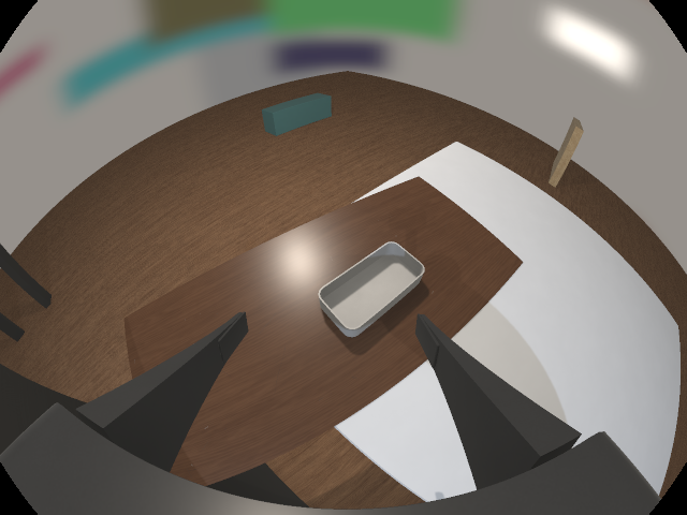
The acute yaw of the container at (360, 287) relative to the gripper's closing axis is 40°.
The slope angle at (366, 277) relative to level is 1°.
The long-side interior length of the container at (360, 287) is 14 centimetres.
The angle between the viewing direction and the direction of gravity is 38°.
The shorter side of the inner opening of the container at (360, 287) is 7 centimetres.
